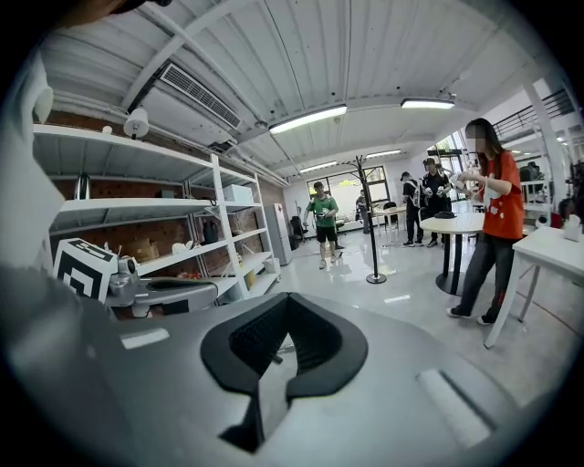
- the point at (266, 250) camera distance: 3.06 meters
- sensor-to-point at (246, 241) distance: 2.64 meters
- dist the point at (276, 255) to the point at (266, 250): 0.24 meters
- Euclidean distance the point at (344, 239) to the point at (384, 297): 3.16 meters
- the point at (292, 227) vs the point at (276, 255) closest: the point at (276, 255)
- closer to camera (the point at (344, 239) vs the point at (384, 297)): the point at (384, 297)
